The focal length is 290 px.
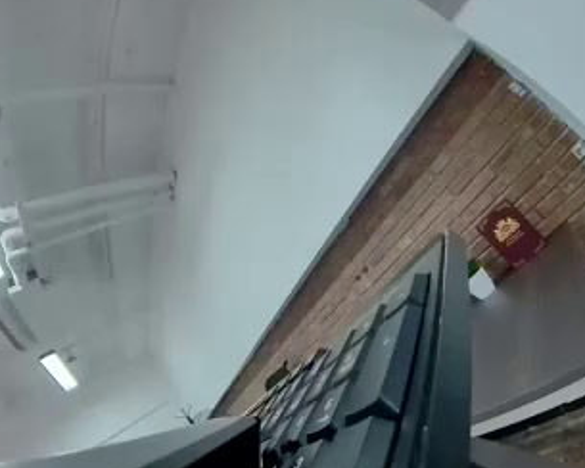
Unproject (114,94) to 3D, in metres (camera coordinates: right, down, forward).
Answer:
(-1.193, -0.954, 1.761)

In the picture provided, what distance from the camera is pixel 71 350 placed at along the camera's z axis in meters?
3.04

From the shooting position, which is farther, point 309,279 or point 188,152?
point 188,152

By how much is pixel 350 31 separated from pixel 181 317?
2.96 metres

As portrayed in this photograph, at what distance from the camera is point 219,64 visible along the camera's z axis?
1597 mm

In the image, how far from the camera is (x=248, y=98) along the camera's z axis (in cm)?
150.8

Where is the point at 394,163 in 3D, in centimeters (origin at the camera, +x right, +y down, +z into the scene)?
(43.3, -31.3, 120.8)

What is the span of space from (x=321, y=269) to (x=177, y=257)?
5.122ft

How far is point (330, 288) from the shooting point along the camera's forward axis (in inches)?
64.02

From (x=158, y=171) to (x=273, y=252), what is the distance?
54.51 inches

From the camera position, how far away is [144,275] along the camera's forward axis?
10.585 ft

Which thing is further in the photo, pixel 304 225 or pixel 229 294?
pixel 229 294

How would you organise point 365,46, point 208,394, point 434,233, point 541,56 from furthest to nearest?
point 208,394, point 434,233, point 365,46, point 541,56

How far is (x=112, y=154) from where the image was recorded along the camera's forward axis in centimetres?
203.5

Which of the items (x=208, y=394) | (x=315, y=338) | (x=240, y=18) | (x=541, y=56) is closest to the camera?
(x=541, y=56)

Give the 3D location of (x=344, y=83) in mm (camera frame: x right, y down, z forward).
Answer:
(198, -617, 1125)

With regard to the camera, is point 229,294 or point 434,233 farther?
point 229,294

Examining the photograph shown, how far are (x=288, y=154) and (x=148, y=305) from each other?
10.631 feet

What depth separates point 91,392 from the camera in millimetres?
3545

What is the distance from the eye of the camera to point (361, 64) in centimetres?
105.4

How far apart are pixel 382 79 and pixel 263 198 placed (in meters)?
0.86

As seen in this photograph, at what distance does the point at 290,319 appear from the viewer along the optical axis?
195.6 cm

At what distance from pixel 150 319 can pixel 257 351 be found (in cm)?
229.7
